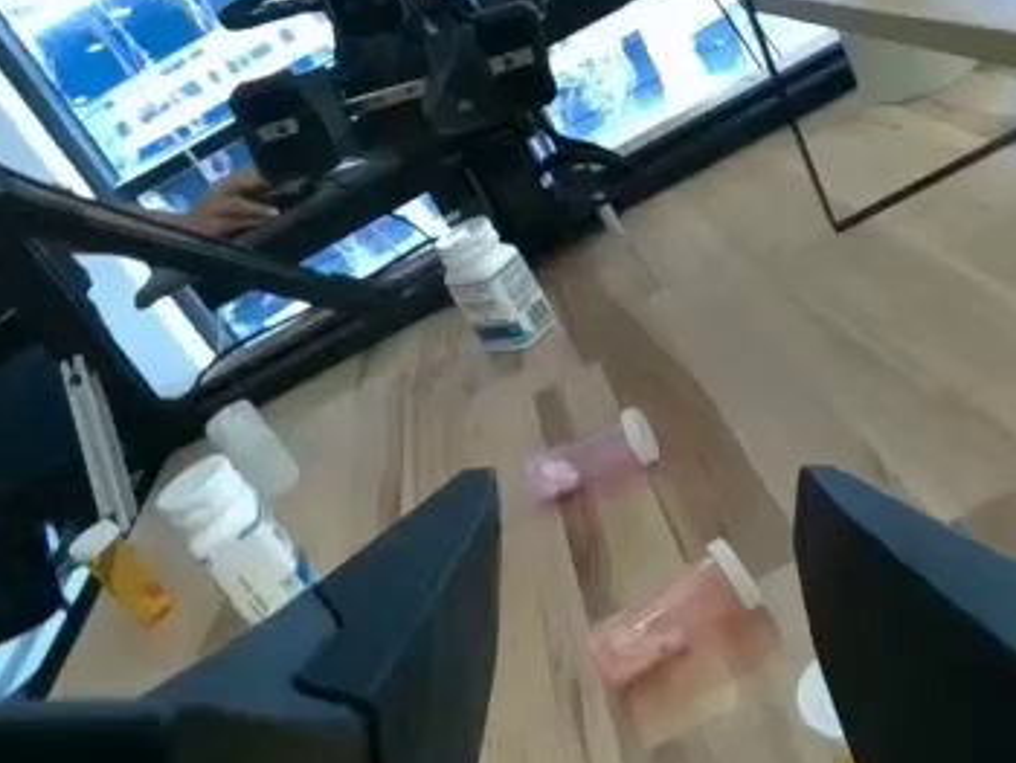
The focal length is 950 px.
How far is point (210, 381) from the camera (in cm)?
81.1
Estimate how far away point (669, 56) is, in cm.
109.6
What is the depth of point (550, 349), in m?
0.594
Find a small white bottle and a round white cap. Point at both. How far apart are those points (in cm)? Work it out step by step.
Small white bottle: pixel (492, 285), depth: about 59.6 cm
Round white cap: pixel (634, 425), depth: about 43.8 cm
Offset in the image plane: about 10.9 cm
Depth offset = 59.6 - 43.8 = 15.8 cm
Distance = sqrt(offset in the image plane^2 + depth offset^2) = sqrt(10.9^2 + 15.8^2) = 19.2 cm
